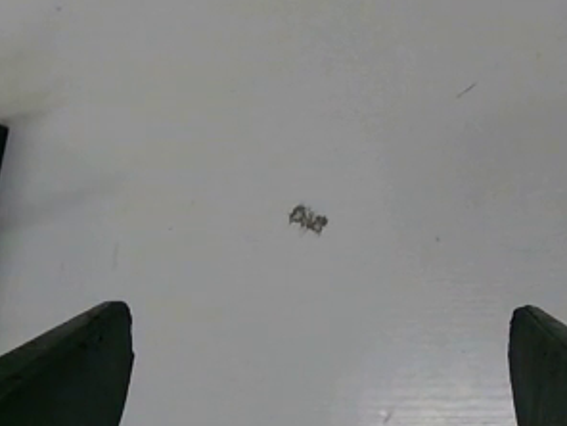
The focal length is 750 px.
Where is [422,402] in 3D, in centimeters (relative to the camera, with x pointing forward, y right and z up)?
(35.0, 6.6, -8.9)

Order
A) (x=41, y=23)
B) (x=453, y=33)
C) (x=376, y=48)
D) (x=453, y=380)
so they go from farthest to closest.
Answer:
1. (x=41, y=23)
2. (x=376, y=48)
3. (x=453, y=33)
4. (x=453, y=380)

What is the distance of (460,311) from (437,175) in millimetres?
73

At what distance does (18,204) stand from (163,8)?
209mm

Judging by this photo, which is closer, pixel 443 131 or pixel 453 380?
pixel 453 380

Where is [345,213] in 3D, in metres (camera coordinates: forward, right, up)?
(0.414, 0.035, -0.001)

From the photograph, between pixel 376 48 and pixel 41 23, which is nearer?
pixel 376 48

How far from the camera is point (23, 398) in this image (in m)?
0.10

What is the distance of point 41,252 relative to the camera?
60.8 centimetres

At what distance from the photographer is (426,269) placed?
369 mm

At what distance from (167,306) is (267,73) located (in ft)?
0.53

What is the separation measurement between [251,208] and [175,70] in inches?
5.95

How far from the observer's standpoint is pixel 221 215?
48.0cm

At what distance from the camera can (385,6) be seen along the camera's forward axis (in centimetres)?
43.8

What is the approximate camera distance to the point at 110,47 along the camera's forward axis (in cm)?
63.1

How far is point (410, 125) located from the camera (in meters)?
0.40

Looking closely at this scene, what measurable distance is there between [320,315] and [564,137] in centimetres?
15.7

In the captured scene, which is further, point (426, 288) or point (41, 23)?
point (41, 23)

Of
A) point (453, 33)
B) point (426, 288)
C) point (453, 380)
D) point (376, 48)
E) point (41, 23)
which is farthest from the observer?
point (41, 23)

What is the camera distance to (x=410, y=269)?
375 mm

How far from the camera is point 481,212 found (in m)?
0.36

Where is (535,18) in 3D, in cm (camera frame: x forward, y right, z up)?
(36.8, 12.6, 9.7)

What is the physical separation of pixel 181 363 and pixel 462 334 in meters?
0.19
